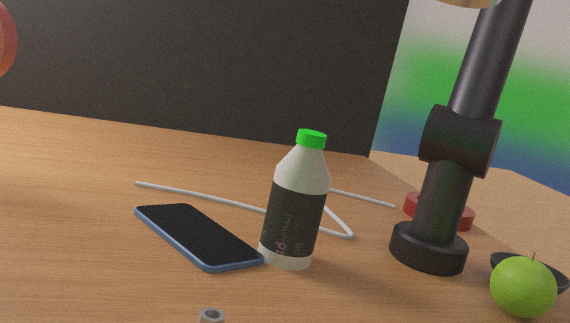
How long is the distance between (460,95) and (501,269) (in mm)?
200

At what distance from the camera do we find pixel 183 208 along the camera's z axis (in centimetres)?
65.1

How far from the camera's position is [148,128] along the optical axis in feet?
3.44

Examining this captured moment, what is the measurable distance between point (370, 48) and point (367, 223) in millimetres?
513

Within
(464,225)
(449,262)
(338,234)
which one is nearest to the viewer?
(449,262)

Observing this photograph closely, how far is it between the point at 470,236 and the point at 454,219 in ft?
0.65

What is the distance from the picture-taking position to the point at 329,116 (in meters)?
1.18

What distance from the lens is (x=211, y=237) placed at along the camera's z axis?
23.14 inches

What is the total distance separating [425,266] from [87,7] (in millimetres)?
723

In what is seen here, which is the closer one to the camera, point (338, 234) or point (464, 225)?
point (338, 234)

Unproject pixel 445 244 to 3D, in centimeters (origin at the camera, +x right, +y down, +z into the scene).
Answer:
(19.0, 9.8, 64.8)

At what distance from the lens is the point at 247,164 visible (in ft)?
3.10

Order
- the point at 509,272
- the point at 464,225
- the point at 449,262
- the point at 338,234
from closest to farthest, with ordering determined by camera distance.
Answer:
the point at 509,272 < the point at 449,262 < the point at 338,234 < the point at 464,225

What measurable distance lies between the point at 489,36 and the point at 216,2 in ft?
1.85

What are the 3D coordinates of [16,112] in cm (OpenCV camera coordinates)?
(-46.4, -8.5, 95.0)

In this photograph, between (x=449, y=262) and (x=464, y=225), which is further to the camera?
(x=464, y=225)

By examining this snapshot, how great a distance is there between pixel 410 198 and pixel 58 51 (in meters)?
0.66

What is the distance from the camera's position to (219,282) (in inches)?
20.13

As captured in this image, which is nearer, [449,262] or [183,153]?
[449,262]

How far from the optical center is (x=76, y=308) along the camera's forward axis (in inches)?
16.55

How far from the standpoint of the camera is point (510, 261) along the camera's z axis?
1.894ft

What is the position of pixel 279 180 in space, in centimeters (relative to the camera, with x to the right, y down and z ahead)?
(-0.5, 1.9, 55.8)

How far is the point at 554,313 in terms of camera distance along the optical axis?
611 millimetres
